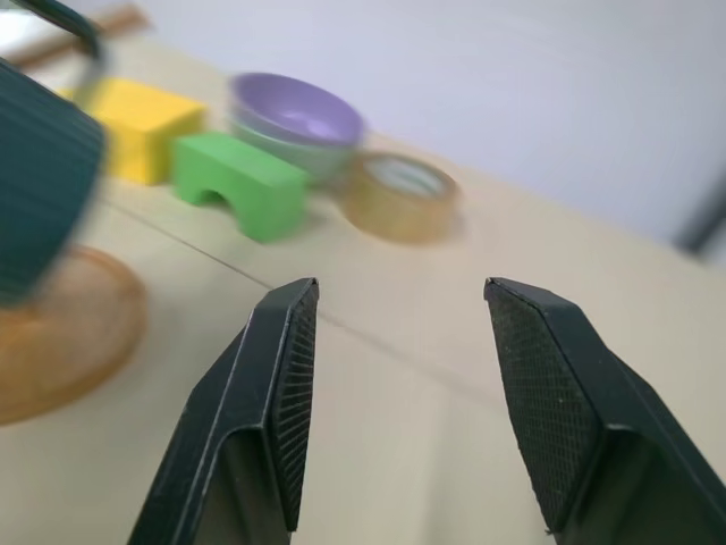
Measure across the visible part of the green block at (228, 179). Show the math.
True size ≈ 11.5 cm
Edge pixels: (173, 152), (303, 217)
Apparent size = √((303 - 173)² + (217 - 152)²) = 145 px
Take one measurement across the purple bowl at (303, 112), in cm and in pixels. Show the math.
True size ≈ 13.1 cm
Edge pixels: (234, 95), (364, 128)
Apparent size = √((364 - 234)² + (128 - 95)²) = 134 px
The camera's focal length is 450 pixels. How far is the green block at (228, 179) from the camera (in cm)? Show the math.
Distance = focal length × true size / apparent size = 450 × 11.5 / 145 = 35.7 cm
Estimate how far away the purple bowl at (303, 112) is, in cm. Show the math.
Distance = focal length × true size / apparent size = 450 × 13.1 / 134 = 44.0 cm
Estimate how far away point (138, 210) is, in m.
0.356
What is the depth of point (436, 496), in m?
0.216
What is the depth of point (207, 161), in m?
0.350
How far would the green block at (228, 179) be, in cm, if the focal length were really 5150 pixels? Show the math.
Distance = focal length × true size / apparent size = 5150 × 11.5 / 145 = 408.4 cm
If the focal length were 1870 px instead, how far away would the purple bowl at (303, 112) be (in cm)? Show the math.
Distance = focal length × true size / apparent size = 1870 × 13.1 / 134 = 182.8 cm
